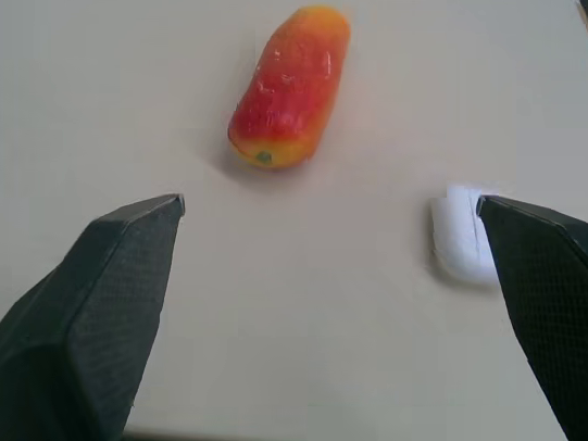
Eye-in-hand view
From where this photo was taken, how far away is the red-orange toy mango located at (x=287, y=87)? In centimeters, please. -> ~23 centimeters.
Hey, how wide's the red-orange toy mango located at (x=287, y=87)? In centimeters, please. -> ~5 centimeters.
